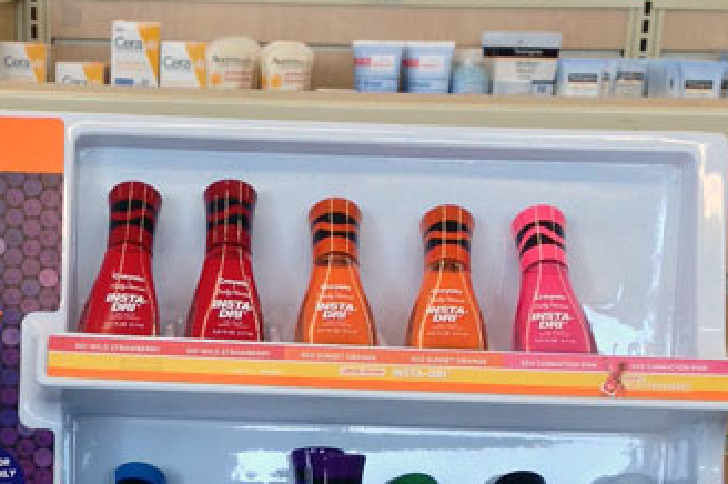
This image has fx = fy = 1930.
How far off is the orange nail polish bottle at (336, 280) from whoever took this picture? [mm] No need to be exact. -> 919 mm
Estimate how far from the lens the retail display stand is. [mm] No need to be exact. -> 950 mm
